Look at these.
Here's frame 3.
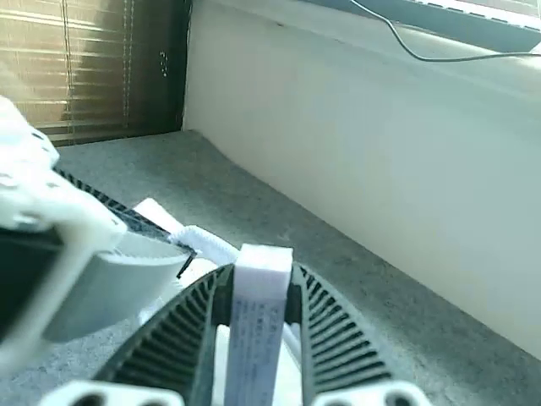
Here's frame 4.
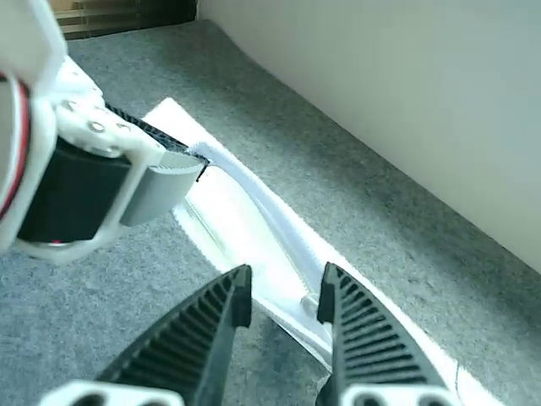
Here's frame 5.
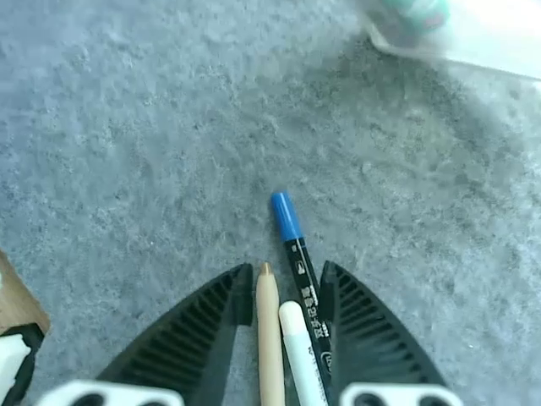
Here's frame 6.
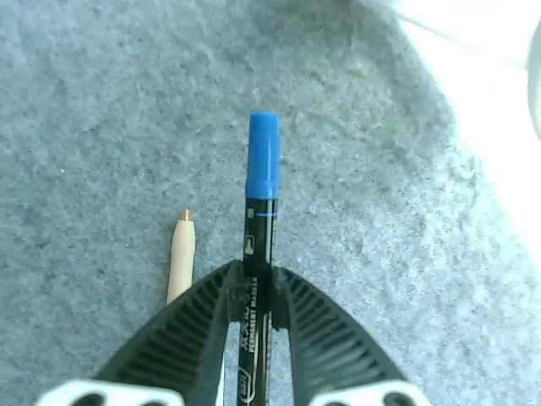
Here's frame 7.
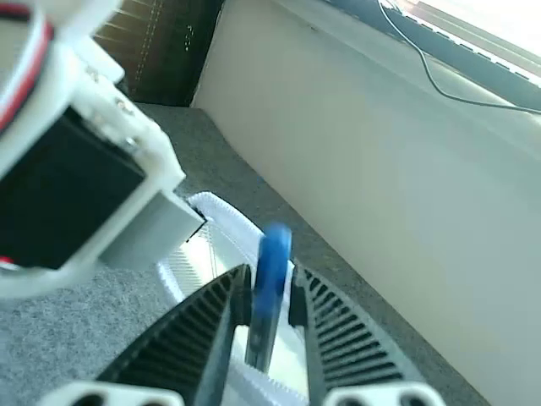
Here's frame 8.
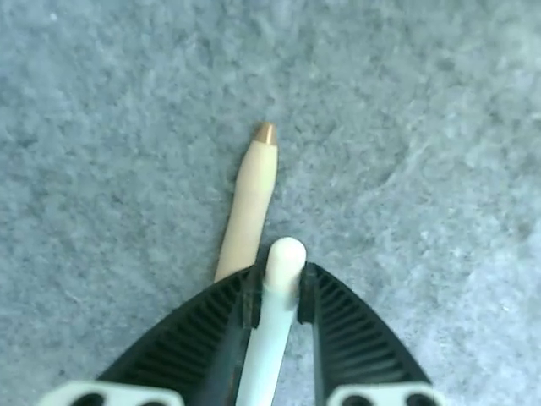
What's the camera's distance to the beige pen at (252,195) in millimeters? 108
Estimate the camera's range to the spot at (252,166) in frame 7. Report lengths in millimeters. 634
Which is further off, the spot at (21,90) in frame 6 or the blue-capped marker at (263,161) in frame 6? spot at (21,90) in frame 6
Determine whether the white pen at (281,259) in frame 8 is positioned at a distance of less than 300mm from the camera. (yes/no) Yes
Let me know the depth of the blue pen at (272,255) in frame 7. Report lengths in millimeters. 127
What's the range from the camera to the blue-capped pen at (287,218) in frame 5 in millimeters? 188
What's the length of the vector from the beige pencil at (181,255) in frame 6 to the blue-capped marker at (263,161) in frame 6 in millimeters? 85
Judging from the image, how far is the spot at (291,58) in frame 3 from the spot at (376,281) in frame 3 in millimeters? 311
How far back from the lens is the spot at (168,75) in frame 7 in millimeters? 664
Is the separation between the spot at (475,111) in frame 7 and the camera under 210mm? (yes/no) No
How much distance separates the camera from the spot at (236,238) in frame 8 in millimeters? 113
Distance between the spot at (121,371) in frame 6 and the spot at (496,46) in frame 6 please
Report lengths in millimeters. 246
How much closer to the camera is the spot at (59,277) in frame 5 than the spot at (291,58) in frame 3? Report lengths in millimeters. 327
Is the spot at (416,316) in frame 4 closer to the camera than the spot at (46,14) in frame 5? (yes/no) No
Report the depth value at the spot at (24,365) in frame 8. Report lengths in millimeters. 132
